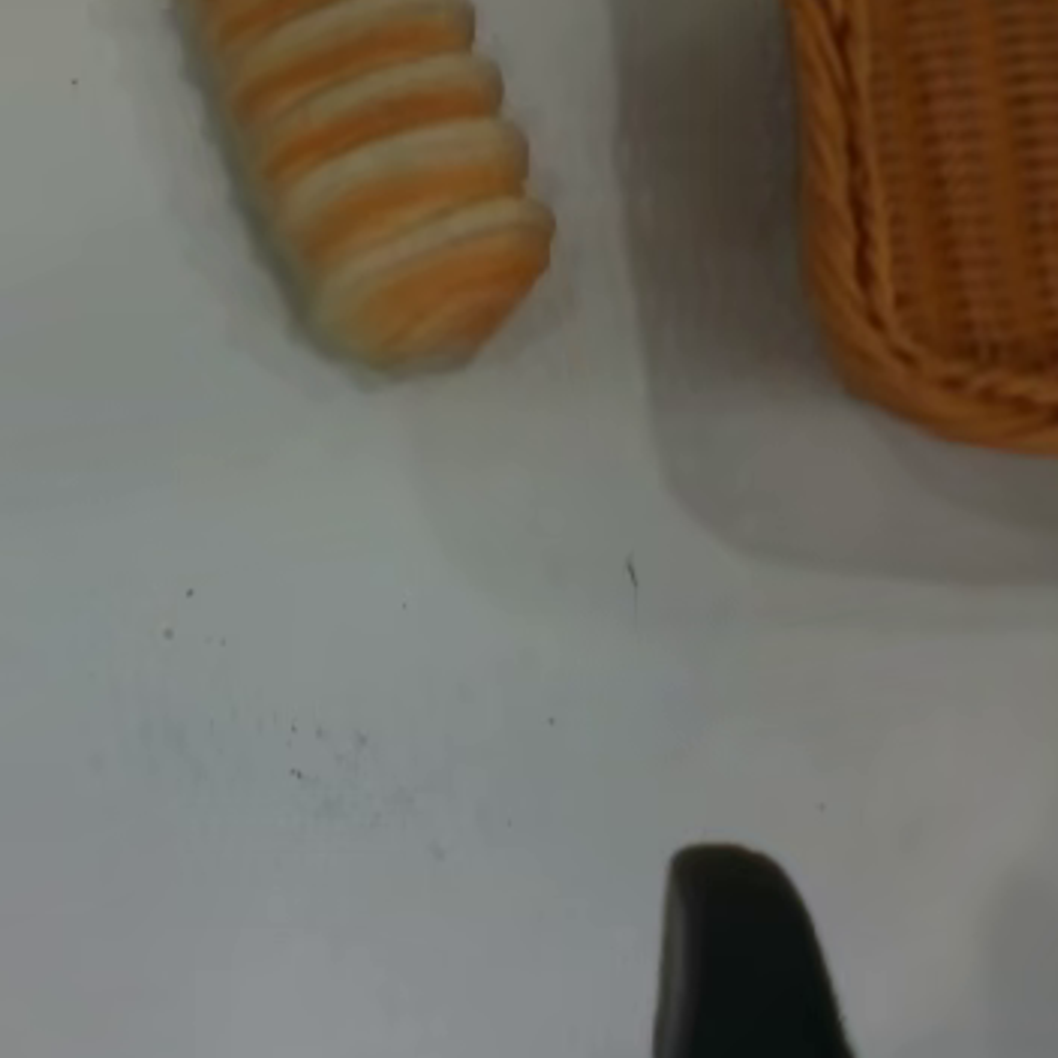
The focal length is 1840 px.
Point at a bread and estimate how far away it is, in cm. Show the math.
Position in the image: (380, 154)
Opposite edges: (227, 122), (474, 28)
Size in pixels = √((474 − 227)² + (122 − 28)²) = 264 px
Real size ≈ 6.1 cm
Depth = focal length × real size ÷ size in pixels = 1840 × 6.1 ÷ 264 = 42.5 cm
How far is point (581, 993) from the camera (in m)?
0.40
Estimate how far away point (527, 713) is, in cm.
41.4
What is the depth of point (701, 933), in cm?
11.3
